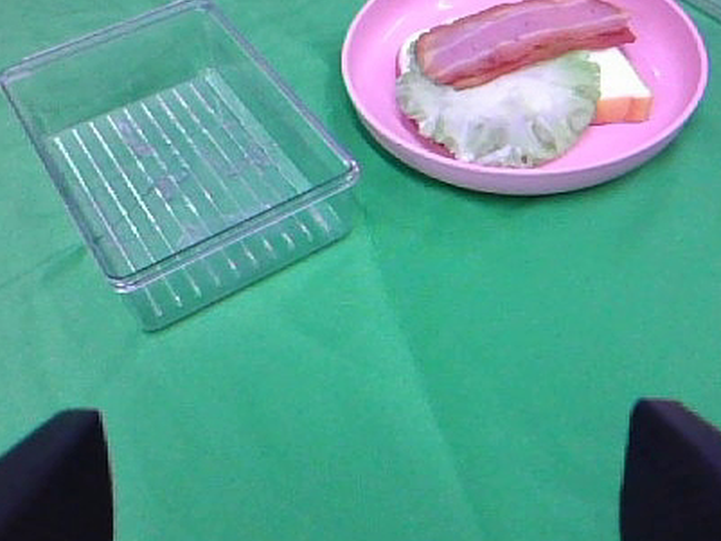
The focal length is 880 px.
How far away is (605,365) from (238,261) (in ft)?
0.598

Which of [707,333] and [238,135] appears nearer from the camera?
[707,333]

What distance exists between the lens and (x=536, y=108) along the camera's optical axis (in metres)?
0.494

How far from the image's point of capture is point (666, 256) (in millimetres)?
454

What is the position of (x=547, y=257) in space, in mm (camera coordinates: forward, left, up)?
(457, -96, 7)

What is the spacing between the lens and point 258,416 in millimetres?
410

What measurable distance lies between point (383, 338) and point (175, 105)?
0.221 meters

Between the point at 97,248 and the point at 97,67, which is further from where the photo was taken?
the point at 97,67

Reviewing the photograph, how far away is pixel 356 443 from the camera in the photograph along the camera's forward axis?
0.399 metres

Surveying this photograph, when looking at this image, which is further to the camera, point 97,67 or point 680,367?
point 97,67

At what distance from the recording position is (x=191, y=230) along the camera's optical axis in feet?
1.581

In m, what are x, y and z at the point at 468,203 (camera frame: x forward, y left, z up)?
(0.484, -0.059, 0.036)

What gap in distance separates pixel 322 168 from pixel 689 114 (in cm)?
19.8

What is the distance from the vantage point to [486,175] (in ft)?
1.520

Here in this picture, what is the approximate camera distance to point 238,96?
548mm

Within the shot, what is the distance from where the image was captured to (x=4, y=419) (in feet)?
1.368

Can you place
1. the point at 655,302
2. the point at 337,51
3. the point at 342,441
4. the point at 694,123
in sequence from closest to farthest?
the point at 342,441
the point at 655,302
the point at 694,123
the point at 337,51

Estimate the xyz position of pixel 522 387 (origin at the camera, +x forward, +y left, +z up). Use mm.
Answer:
(412, -75, -54)

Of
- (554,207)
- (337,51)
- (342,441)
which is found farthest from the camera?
(337,51)

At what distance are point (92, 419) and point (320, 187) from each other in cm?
32.6

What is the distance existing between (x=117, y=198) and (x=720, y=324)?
1.065ft

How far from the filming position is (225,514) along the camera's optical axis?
0.381 metres

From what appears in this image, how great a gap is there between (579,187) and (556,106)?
52 millimetres
